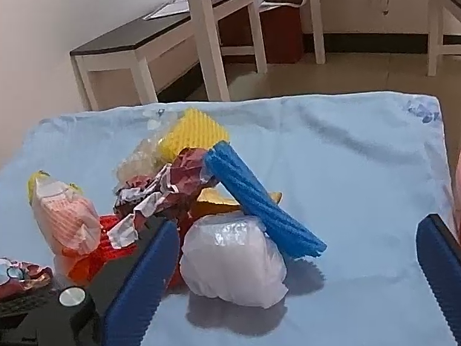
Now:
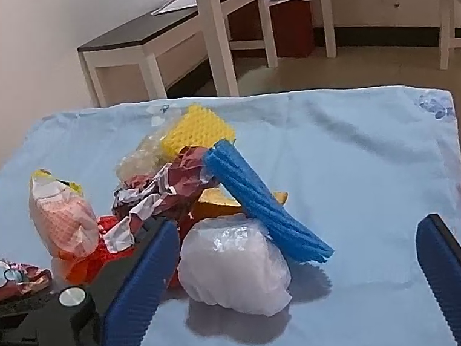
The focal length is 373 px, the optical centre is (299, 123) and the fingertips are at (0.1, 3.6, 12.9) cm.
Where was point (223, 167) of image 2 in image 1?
[224, 167]
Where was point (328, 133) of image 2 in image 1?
[320, 137]
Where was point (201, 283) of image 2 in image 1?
[202, 277]
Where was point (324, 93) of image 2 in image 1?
[316, 98]
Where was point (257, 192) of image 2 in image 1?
[256, 190]
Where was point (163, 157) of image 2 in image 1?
[161, 159]
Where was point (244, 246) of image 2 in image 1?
[244, 241]
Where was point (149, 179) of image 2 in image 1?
[150, 179]
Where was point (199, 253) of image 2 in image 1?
[201, 248]
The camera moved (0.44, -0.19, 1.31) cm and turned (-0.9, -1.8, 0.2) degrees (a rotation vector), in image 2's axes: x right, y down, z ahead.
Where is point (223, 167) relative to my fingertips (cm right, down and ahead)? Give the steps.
Match in image 1: (224, 167)
Lens distortion: small
Corrected for the turn = (224, 167) rotated by (0.9, 1.8, -0.2) degrees = (236, 161)
Disparity in x = 236 − 223 = 13 px
Pixels from centre = 236 − 299 = -63 px
Depth = (focal length × move right − pixels from centre × move ahead) ÷ disparity = (373 × 0.44 − (-63) × 1.31) ÷ 13 = (164.12 − (-82.53)) ÷ 13 = 246.65 ÷ 13 = 19.0 cm
Right of the camera = (x − centre x) × depth ÷ focal length = (223 − 299) × 19.0 ÷ 373 = -3.9 cm
Down from the camera = (y − centre y) × depth ÷ focal length = (167 − 123) × 19.0 ÷ 373 = 2.2 cm
Offset = (right, down, depth) − fingertips = (-3.9, 2.2, 19.0) − (0.1, 3.6, 12.9) = (-4.0, -1.4, 6.1) cm
If I closed now, would that point be between the fingertips? no
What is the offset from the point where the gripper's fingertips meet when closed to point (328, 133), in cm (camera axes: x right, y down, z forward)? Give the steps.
Match in image 1: (320, 137)
Lens distortion: small
Corrected for the turn = (320, 137) rotated by (0.9, 1.8, -0.2) degrees = (332, 131)
Disparity in x = 332 − 328 = 4 px, too small to triangulate
Depth ≈ 34.8 cm
Right of the camera = (x − centre x) × depth ÷ focal length = (328 − 299) × 34.8 ÷ 373 = 2.7 cm
Down from the camera = (y − centre y) × depth ÷ focal length = (133 − 123) × 34.8 ÷ 373 = 0.9 cm
Offset = (right, down, depth) − fingertips = (2.7, 0.9, 34.8) − (0.1, 3.6, 12.9) = (2.6, -2.7, 21.9) cm
If I closed now, would that point be between the fingertips? no
